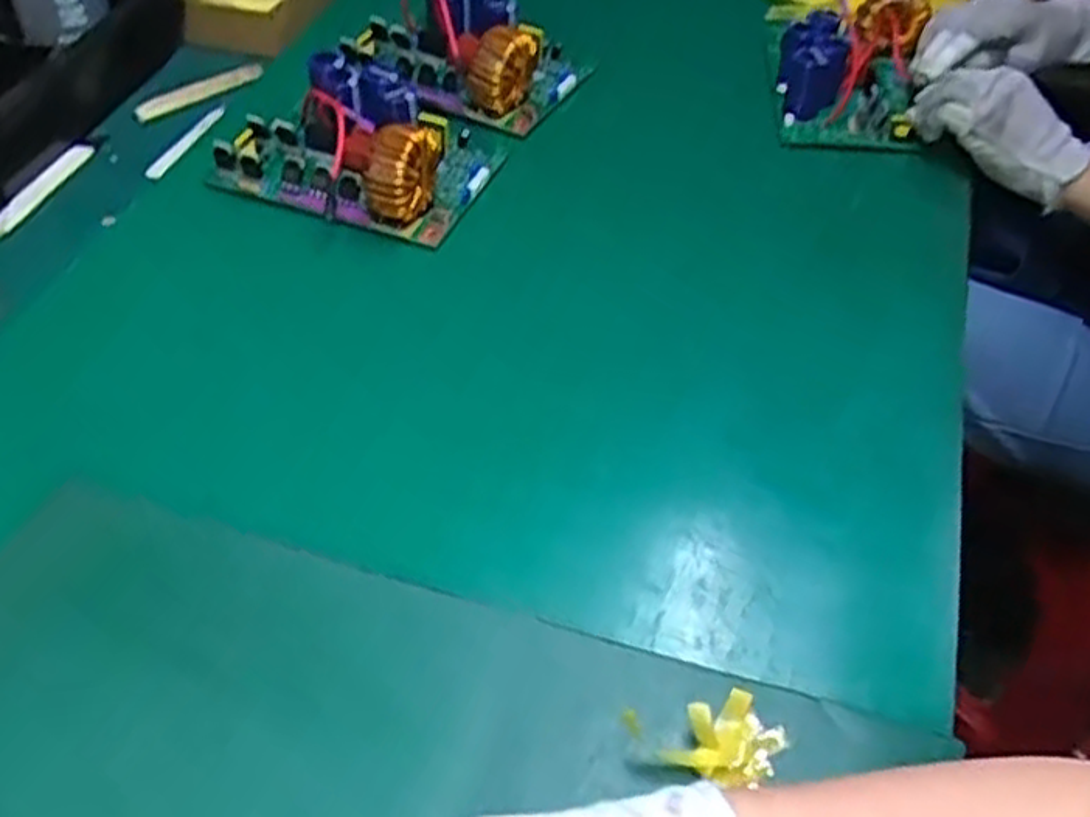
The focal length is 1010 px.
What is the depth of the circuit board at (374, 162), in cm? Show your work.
Opposite edges: (247, 116), (488, 185)
Actual size ≈ 18.8 cm
Size in pixels = √((488 − 247)² + (185 − 116)²) = 251 px
Depth = focal length × actual size ÷ size in pixels = 1010 × 18.8 ÷ 251 = 75.6 cm
